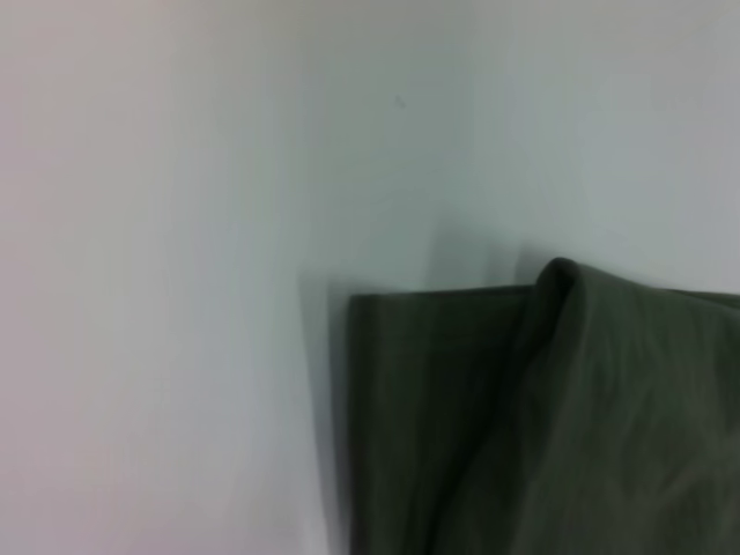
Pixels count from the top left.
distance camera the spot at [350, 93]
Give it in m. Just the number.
0.231
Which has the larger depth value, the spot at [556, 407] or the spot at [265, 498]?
spot at [556, 407]
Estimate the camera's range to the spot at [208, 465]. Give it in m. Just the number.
0.187
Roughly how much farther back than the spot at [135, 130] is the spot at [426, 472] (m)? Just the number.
0.039
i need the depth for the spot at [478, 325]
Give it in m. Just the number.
0.243
